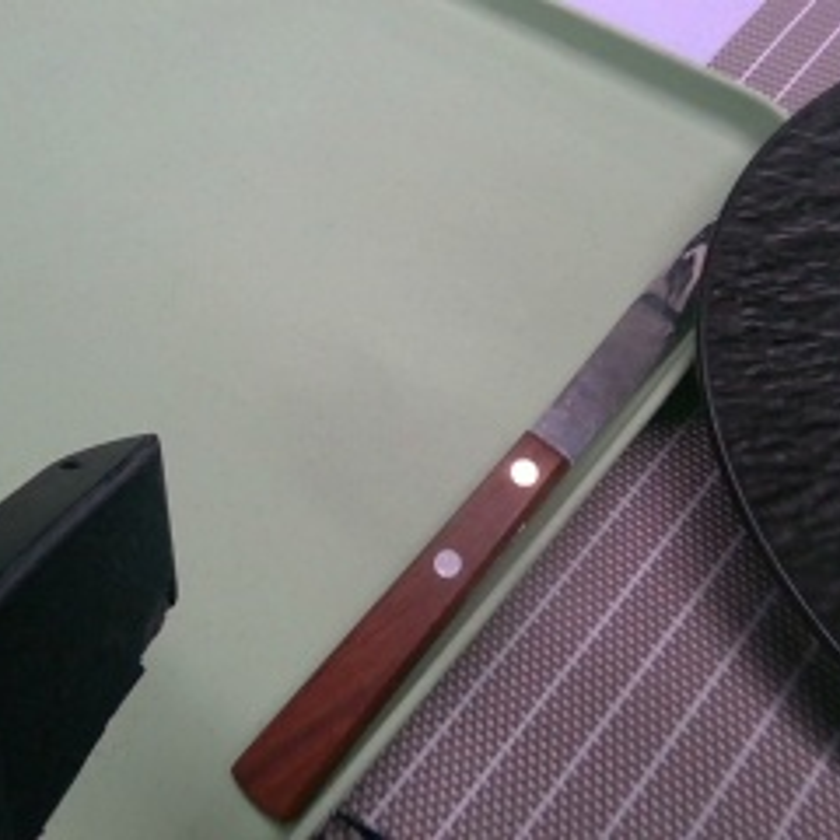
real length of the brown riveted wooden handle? 3.8 inches
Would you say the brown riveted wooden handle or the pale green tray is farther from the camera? the pale green tray
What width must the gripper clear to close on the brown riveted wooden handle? 0.5 inches
